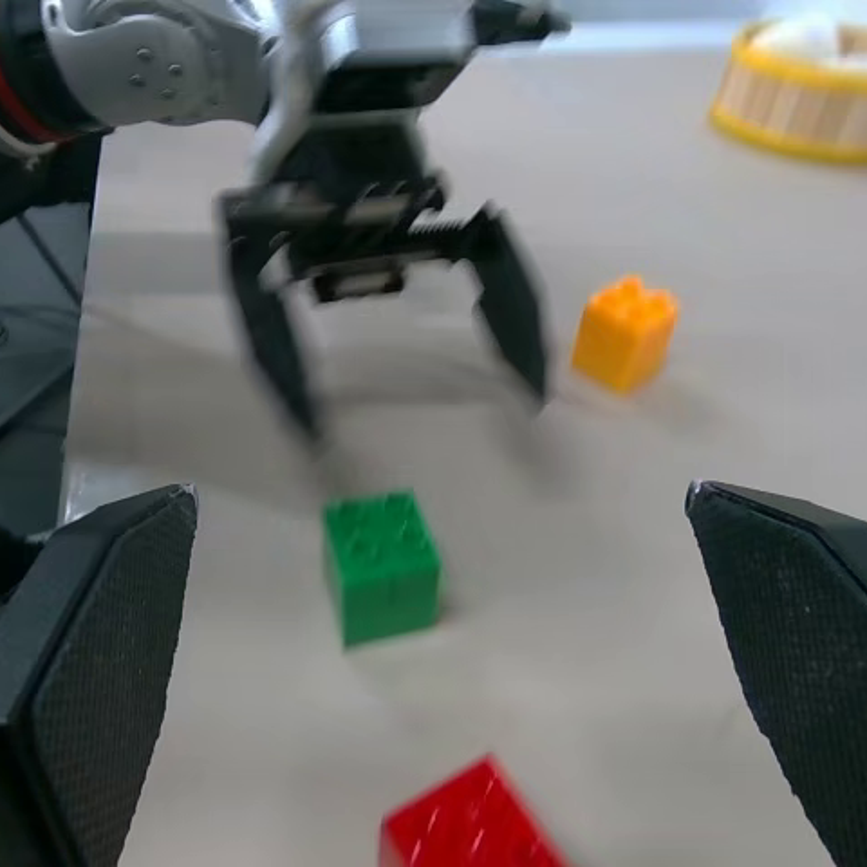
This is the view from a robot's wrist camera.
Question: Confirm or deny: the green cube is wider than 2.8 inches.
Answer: Nope

